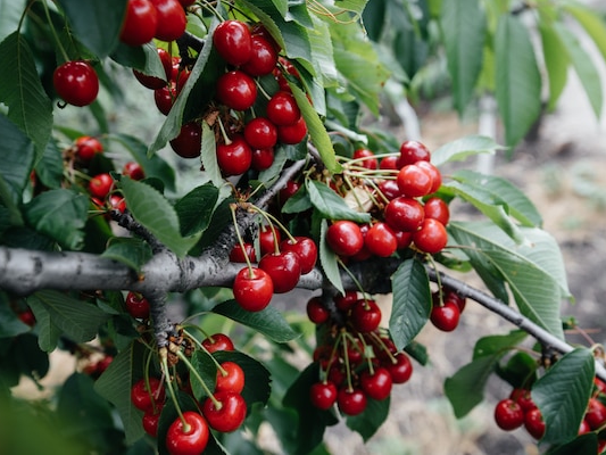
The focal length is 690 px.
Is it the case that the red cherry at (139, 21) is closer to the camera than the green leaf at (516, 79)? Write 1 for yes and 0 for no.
1
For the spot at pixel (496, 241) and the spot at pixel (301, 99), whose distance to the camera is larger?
spot at pixel (496, 241)
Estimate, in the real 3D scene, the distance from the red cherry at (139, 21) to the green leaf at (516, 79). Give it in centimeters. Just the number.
37.6
